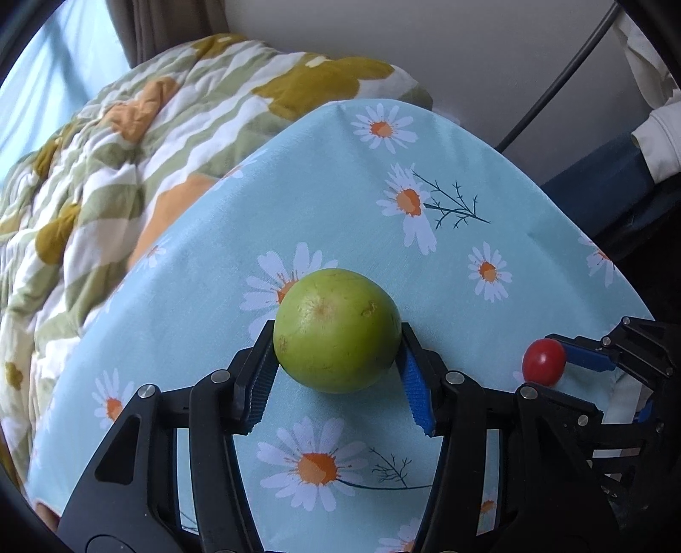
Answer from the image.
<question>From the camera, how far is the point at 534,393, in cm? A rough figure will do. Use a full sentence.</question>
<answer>Relative to the camera, the point at 534,393 sits at a depth of 6 cm.</answer>
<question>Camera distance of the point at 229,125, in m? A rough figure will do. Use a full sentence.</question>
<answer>In this image, the depth of the point at 229,125 is roughly 0.38 m.</answer>
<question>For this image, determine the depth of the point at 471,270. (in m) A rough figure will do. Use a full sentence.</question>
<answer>The z-distance from the camera to the point at 471,270 is 0.16 m.</answer>
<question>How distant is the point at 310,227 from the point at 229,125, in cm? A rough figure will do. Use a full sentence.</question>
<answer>The vector from the point at 229,125 to the point at 310,227 has a length of 35 cm.</answer>
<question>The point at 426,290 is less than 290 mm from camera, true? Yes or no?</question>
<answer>yes</answer>
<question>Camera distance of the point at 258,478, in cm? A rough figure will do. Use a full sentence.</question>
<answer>The point at 258,478 lies at roughly 10 cm from the camera.</answer>
